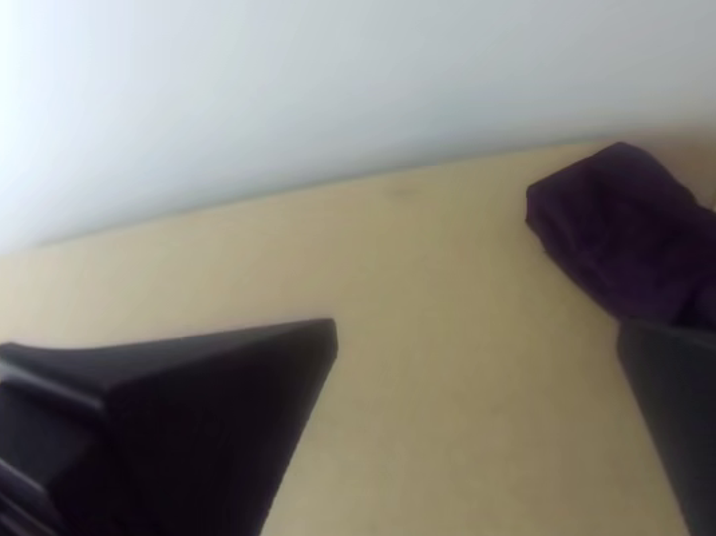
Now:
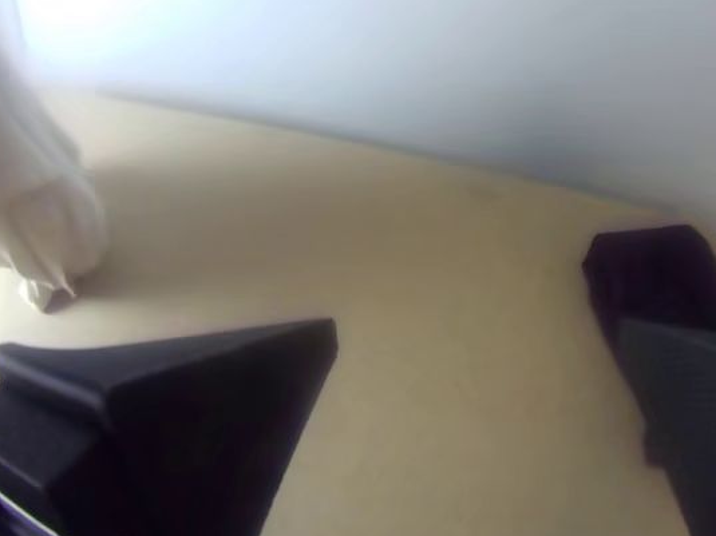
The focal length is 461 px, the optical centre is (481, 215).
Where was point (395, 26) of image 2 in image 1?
[266, 68]
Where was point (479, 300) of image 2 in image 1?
[435, 294]
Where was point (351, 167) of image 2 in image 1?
[273, 217]
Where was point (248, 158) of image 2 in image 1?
[178, 248]
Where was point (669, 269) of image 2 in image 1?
[613, 190]
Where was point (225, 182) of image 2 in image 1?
[164, 278]
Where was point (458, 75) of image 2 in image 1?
[343, 90]
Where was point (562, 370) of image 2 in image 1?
[543, 331]
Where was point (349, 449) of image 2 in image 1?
[362, 488]
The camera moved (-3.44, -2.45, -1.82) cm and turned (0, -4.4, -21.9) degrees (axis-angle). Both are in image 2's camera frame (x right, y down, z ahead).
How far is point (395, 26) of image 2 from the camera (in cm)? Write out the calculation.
Same point in image 1: (266, 68)
Lens distortion: too large to triangulate
Depth by eye ≈ 57.9 cm
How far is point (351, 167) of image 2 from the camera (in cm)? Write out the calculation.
Same point in image 1: (273, 217)
Lens distortion: too large to triangulate
Depth by eye ≈ 56.1 cm
